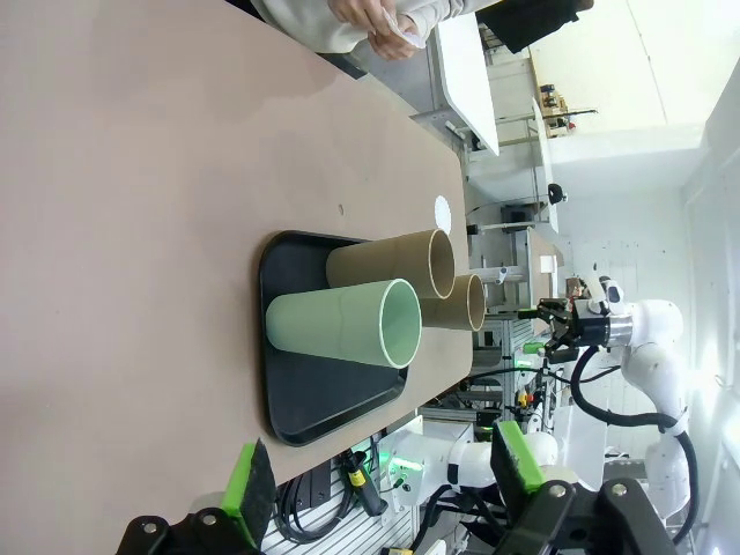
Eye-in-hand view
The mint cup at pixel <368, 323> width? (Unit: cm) Approx. 7.2 cm.
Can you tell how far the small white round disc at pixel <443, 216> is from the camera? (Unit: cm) Approx. 95.4 cm.
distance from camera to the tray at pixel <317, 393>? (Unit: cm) Approx. 53.4 cm.
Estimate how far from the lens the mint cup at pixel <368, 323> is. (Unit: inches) Approx. 14.8 in.
